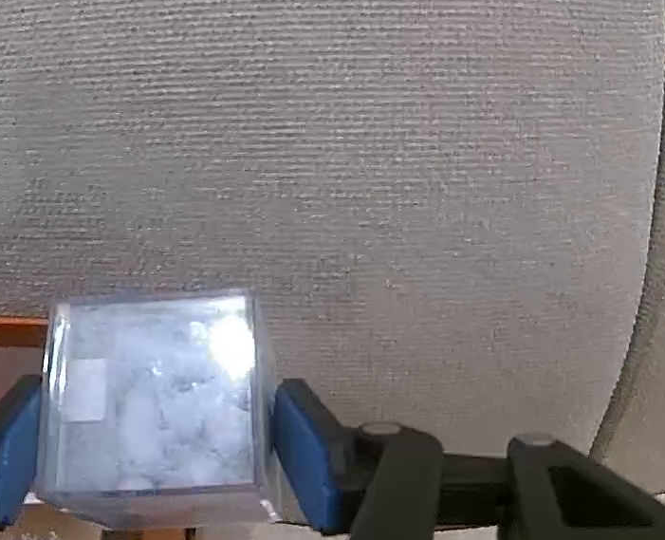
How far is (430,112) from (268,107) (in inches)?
2.10

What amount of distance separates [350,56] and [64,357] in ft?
0.44

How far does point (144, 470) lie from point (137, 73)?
5.51 inches

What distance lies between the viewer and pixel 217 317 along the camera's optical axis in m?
0.14

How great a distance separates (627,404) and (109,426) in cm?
25.0

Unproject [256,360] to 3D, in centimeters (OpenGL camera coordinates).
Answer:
(-1.4, -1.7, -13.3)

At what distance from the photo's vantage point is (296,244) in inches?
9.71

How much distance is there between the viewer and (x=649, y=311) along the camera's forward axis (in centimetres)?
27.4

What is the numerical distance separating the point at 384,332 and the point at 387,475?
0.18 metres

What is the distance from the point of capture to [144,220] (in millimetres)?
239

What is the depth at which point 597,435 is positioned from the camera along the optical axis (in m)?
0.31

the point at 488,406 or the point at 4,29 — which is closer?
the point at 4,29

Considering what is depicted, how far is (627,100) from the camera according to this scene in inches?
9.03

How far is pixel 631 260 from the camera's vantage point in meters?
0.26

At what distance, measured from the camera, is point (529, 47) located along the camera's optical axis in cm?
21.9

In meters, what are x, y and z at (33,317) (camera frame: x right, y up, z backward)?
(-0.114, -0.019, -0.254)

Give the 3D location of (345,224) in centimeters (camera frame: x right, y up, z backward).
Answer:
(0.5, 1.6, -24.5)

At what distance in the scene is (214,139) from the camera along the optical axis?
22.7 centimetres

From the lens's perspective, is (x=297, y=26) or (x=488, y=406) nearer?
(x=297, y=26)

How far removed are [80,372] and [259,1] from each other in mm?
133
